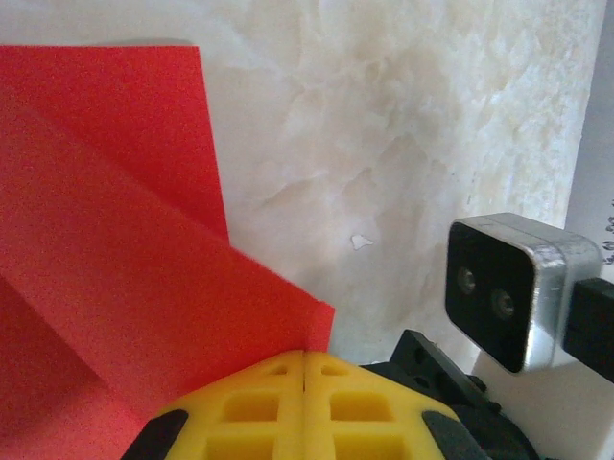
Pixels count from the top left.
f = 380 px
My fingers vs the red paper at (148, 310): how far apart, left to right? Answer in a sentence. In the left-right direction, the red paper at (148, 310) is displaced from the claw by 0.034 m left.
camera image wise should i go up or down to be aiming at the red paper at (148, 310)
Answer in a sentence. As shown by the wrist cam, the gripper reaches the red paper at (148, 310) in aim by moving up.
what depth is the red paper at (148, 310) at
Answer in a sentence. In this image, the depth of the red paper at (148, 310) is roughly 0.081 m.
